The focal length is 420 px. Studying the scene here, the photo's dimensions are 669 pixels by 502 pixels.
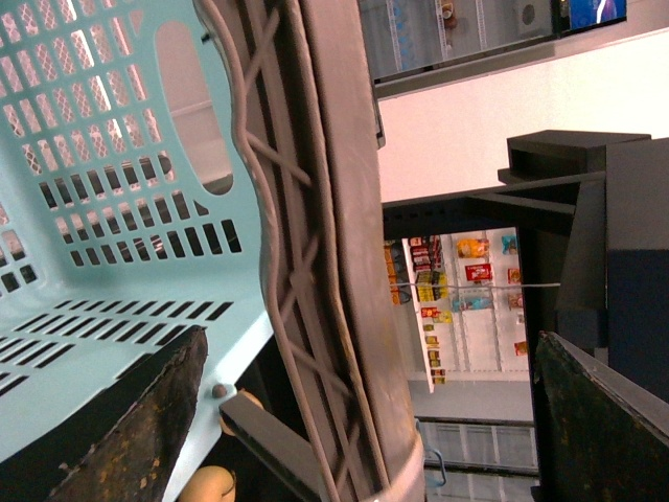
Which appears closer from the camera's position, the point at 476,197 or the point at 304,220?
the point at 304,220

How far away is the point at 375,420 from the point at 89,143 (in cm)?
29.3

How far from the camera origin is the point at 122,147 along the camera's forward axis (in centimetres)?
28.8

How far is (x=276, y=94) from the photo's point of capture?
0.246 feet

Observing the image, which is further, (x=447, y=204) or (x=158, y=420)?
(x=447, y=204)

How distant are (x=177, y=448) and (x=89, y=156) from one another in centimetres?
27.5

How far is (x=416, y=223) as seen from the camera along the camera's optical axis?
0.709 m

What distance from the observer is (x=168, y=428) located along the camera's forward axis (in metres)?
0.084

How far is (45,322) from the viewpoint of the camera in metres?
0.305

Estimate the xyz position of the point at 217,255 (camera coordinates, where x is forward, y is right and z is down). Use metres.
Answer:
(0.309, -0.086, 0.000)

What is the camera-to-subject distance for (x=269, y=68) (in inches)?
2.90

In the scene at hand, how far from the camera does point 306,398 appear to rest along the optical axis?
0.279ft

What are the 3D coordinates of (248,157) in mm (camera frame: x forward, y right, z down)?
(73, -15, -17)

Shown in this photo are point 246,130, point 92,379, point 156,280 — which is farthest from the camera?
point 156,280

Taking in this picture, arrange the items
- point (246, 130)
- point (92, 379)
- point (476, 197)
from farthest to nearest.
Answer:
point (476, 197) > point (92, 379) > point (246, 130)

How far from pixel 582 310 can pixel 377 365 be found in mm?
250

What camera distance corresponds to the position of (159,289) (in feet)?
1.061

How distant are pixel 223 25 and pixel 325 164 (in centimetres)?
2.8

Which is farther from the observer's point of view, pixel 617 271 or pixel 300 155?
pixel 617 271

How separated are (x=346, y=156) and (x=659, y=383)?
0.999ft

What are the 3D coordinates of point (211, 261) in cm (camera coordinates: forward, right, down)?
(31.1, -9.1, 0.5)

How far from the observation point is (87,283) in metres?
0.342

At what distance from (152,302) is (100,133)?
12.4 centimetres
